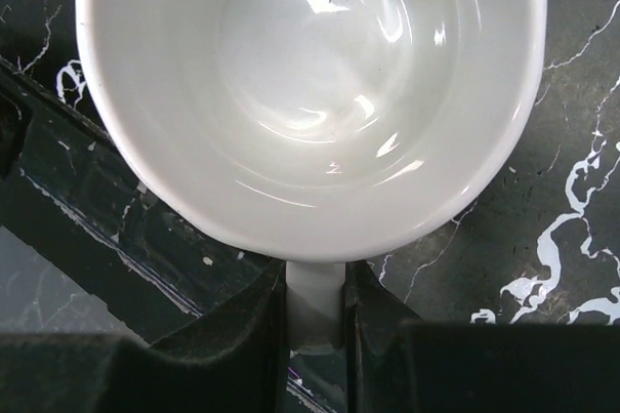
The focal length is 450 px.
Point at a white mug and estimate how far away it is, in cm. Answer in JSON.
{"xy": [314, 84], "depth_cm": 12.4}
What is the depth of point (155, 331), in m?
0.36
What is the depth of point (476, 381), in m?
0.03
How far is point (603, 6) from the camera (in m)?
0.23
